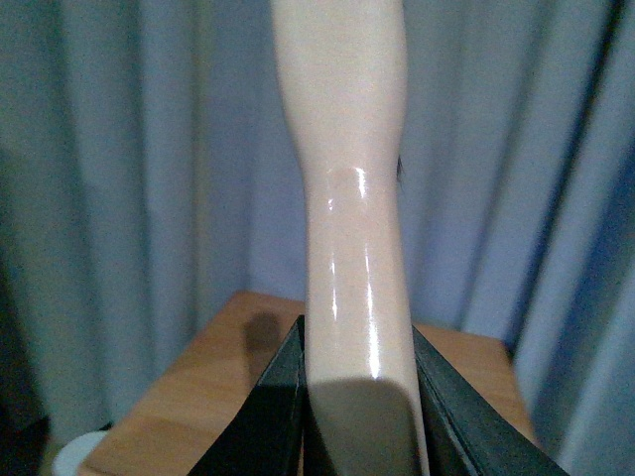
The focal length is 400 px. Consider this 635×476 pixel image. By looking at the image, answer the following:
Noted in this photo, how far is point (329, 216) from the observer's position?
0.293 feet

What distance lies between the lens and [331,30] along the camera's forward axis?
0.102 metres

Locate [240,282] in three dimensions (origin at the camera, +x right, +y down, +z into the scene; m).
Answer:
(-0.146, 0.075, 0.752)

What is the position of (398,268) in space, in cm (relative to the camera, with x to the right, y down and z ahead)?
(1.8, 0.6, 8.8)

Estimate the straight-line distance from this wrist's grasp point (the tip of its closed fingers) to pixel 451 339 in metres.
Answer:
0.620

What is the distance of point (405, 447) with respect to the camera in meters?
0.073

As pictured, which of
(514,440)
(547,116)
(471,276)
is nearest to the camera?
(514,440)

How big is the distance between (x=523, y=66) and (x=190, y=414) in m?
0.606

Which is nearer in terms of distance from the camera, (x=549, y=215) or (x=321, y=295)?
(x=321, y=295)

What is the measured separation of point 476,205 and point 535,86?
0.175 meters

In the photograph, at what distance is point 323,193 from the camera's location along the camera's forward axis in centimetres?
9.2

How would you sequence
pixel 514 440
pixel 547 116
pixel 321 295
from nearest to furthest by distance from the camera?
pixel 514 440
pixel 321 295
pixel 547 116

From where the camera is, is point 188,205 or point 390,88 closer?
point 390,88

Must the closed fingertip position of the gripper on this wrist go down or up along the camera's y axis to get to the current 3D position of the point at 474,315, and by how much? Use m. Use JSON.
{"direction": "down", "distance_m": 0.097}

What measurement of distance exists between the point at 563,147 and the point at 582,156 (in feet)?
0.091

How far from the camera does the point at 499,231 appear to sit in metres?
0.584

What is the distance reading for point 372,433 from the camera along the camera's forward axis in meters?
0.073

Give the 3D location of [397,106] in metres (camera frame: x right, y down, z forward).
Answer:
(0.021, -0.035, 0.101)

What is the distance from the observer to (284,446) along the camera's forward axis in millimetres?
62

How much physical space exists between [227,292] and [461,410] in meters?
0.724

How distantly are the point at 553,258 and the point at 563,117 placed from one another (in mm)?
192

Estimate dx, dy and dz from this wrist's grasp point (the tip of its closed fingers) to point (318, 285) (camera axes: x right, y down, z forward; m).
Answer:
(-0.007, -0.013, -0.015)

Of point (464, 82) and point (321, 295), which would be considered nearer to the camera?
point (321, 295)

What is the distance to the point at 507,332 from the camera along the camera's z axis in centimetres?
63.8

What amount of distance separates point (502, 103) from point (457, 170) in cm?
10.5

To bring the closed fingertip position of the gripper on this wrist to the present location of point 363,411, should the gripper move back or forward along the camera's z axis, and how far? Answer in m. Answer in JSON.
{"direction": "back", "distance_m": 0.026}

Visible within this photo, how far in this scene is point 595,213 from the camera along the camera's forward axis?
52.2 centimetres
